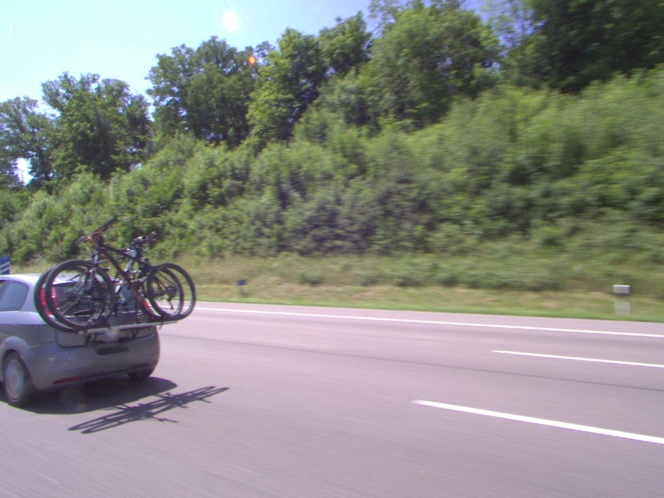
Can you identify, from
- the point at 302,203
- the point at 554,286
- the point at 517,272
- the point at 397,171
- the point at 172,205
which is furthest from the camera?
the point at 172,205

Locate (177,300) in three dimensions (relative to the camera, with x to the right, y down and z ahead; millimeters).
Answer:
(-1613, 520, 4646)

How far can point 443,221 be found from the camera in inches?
891

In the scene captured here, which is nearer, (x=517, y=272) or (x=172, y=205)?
(x=517, y=272)

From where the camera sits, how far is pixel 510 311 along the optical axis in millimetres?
15746

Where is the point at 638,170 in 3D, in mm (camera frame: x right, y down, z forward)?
(13059, -3198, 18994)

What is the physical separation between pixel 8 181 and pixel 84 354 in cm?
9454

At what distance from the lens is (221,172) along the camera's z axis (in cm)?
3577

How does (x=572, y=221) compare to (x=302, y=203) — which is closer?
(x=572, y=221)

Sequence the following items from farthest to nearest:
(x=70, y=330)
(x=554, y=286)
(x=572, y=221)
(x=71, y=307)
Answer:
(x=572, y=221), (x=554, y=286), (x=71, y=307), (x=70, y=330)

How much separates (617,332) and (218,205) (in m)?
28.3

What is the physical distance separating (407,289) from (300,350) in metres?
12.0

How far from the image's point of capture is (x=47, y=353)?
4.50 m

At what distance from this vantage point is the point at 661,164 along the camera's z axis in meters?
19.1

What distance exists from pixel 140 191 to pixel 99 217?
8005 millimetres

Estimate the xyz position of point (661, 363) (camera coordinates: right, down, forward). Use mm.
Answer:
(5427, 1805, 7242)

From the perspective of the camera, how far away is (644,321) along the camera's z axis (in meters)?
12.6

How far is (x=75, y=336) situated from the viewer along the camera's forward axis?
4349 mm

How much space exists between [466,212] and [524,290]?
5.70 m

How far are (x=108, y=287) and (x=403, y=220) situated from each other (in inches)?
785

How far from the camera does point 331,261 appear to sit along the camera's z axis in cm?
2375

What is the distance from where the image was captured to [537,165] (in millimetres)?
22140

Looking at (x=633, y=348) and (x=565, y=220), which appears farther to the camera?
(x=565, y=220)
